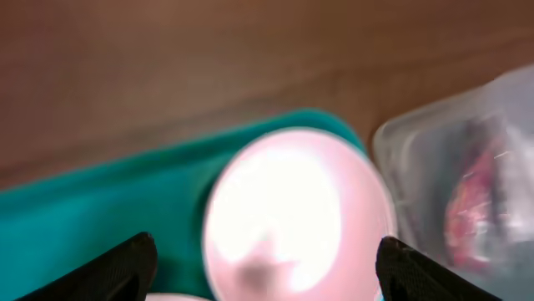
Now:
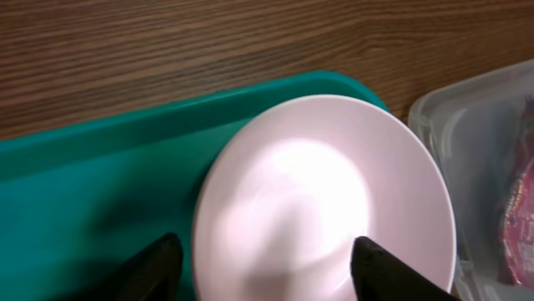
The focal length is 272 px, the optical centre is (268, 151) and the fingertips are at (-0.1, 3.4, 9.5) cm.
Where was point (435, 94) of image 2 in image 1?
[392, 121]
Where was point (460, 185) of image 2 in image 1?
[417, 190]
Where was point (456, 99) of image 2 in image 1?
[409, 125]
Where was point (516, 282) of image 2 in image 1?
[459, 265]
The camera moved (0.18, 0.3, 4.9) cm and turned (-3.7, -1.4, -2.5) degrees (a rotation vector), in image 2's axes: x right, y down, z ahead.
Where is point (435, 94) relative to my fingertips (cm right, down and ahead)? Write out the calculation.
Match in image 1: (392, 121)
Lens distortion: small
With the camera's turn undone = (392, 121) rotated by (3.7, 1.4, 2.5) degrees = (403, 108)
Parallax in x = 403 - 435 = -32 px
Pixels from centre = 403 - 268 = 135 px
Depth = (focal length * move right - pixels from centre * move ahead) / parallax = (272 * 0.18 - 135 * 4.9) / (-32) = (48.96 - 661.5) / (-32) = -612.54 / (-32) = 19.1 cm
Right of the camera ≈ 11.9 cm
Down from the camera ≈ -4.1 cm
Offset = (right, down, depth) - fingertips = (11.9, -4.1, 19.1) - (-0.1, 3.4, 9.5) = (12.0, -7.5, 9.6) cm
Between the fingers? no
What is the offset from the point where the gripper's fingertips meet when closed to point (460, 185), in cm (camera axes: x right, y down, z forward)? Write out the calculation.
Match in image 1: (417, 190)
Lens distortion: small
With the camera's turn undone = (417, 190) rotated by (3.7, 1.4, 2.5) degrees = (423, 179)
Parallax in x = 423 - 460 = -37 px
Pixels from centre = 423 - 268 = 155 px
Depth = (focal length * move right - pixels from centre * move ahead) / parallax = (272 * 0.18 - 155 * 4.9) / (-37) = (48.96 - 759.5) / (-37) = -710.54 / (-37) = 19.2 cm
Right of the camera = (x - centre x) * depth / focal length = (460 - 268) * 19.2 / 272 = 13.6 cm
Down from the camera = (y - centre y) * depth / focal length = (185 - 151) * 19.2 / 272 = 2.4 cm
Offset = (right, down, depth) - fingertips = (13.6, 2.4, 19.2) - (-0.1, 3.4, 9.5) = (13.7, -1.0, 9.7) cm
Between the fingers? no
